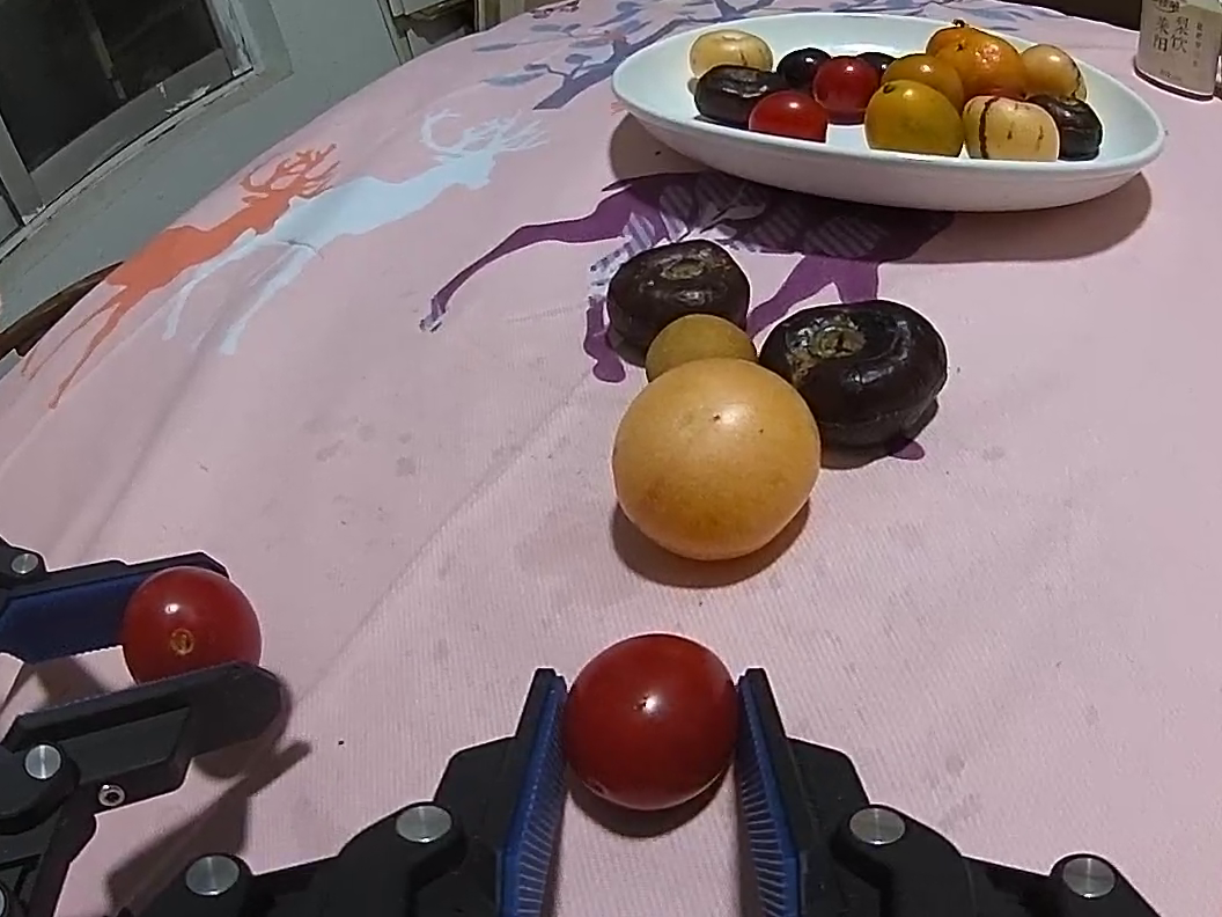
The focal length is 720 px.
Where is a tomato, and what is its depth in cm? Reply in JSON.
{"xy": [650, 712], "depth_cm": 10.7}
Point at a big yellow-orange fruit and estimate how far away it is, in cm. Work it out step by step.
Position in the image: (715, 456)
Edges: (641, 531), (788, 384)
Span in pixels = √((788 − 641)² + (531 − 384)²) = 208 px
Physical span ≈ 4.3 cm
Depth = focal length × physical span / span in pixels = 720 × 4.3 / 208 = 14.9 cm
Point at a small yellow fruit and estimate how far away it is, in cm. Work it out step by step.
Position in the image: (696, 336)
Edges: (647, 351), (744, 333)
Span in pixels = √((744 − 647)² + (351 − 333)²) = 99 px
Physical span ≈ 2.5 cm
Depth = focal length × physical span / span in pixels = 720 × 2.5 / 99 = 18.2 cm
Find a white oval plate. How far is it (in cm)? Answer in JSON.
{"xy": [863, 174], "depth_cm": 20.4}
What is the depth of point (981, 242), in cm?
22.1
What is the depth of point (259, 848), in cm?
12.0
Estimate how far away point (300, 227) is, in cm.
31.5
